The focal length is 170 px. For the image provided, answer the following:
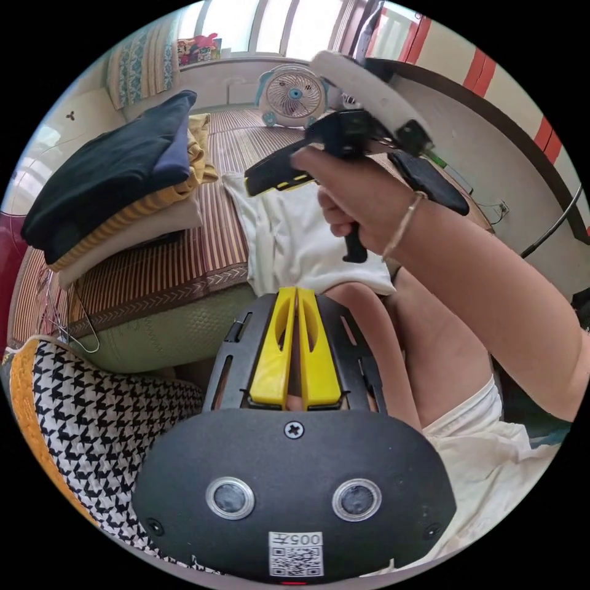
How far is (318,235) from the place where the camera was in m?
0.291

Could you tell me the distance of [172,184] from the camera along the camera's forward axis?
12.8 centimetres

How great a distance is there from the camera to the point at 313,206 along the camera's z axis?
31.6 cm

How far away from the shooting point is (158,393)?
0.270 metres

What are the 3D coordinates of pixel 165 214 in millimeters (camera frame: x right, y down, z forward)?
(-176, -112, 175)

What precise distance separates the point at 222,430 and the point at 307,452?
0.094ft

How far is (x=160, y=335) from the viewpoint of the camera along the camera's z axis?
0.211m

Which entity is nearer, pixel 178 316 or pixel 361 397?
pixel 361 397

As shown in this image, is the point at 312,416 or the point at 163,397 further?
the point at 163,397

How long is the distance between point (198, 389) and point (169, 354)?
376mm

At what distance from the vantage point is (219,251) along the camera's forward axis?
25.0 cm

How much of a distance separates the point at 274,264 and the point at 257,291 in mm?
50

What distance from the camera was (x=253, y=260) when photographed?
0.245 m

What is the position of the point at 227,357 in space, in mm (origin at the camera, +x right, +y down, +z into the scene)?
(-32, 28, 75)

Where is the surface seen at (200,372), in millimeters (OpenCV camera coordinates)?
(-341, 263, 527)

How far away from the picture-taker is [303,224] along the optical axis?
0.973 feet

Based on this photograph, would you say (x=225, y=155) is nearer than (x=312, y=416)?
No

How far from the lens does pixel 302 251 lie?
0.902 ft

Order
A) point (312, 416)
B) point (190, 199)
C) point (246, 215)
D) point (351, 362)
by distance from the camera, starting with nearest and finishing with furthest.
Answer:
point (312, 416) → point (351, 362) → point (190, 199) → point (246, 215)

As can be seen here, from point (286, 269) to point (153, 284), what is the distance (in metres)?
0.220

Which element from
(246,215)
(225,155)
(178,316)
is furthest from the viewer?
(225,155)

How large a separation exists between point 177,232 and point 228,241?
0.108 m

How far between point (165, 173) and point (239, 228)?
0.159 meters
